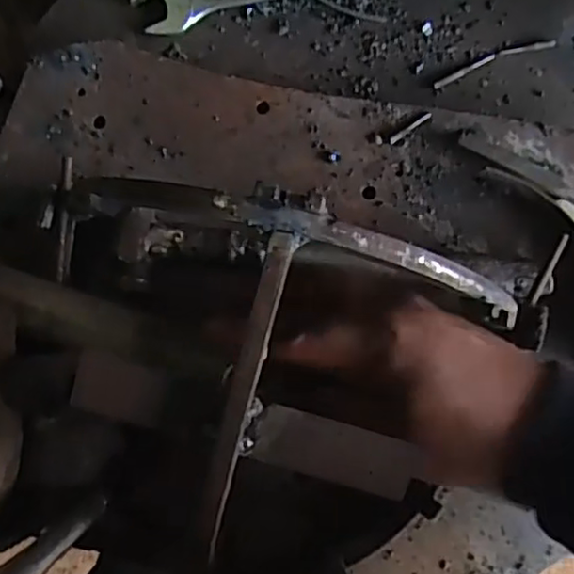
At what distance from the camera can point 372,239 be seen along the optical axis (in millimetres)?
258

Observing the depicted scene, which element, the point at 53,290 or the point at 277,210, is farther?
the point at 53,290

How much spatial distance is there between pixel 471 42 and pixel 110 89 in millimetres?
223

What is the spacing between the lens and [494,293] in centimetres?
29.1

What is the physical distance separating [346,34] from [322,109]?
6.2 centimetres

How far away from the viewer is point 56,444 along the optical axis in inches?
12.60

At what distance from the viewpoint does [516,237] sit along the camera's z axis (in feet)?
1.243

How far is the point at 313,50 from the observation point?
0.408 metres

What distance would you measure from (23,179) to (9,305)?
95 mm

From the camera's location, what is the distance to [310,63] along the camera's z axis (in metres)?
0.407

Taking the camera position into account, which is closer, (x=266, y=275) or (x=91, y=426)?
(x=266, y=275)

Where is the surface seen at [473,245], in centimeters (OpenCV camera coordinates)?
(10.6, -2.4, 37.7)

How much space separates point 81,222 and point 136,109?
75mm

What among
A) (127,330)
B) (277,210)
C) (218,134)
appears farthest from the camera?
(218,134)

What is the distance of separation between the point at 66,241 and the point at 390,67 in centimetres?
22.1

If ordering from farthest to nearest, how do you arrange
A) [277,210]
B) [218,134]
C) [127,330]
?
1. [218,134]
2. [127,330]
3. [277,210]

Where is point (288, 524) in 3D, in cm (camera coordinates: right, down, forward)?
(0.1, 13.0, 36.7)

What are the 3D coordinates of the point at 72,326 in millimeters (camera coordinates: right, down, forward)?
(-105, 19, 323)

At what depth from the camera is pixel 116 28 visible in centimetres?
39.9

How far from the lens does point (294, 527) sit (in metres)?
0.367

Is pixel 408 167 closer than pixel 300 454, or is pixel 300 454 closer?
pixel 300 454

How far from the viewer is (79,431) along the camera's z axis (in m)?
0.324

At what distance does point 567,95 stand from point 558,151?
1.99 inches
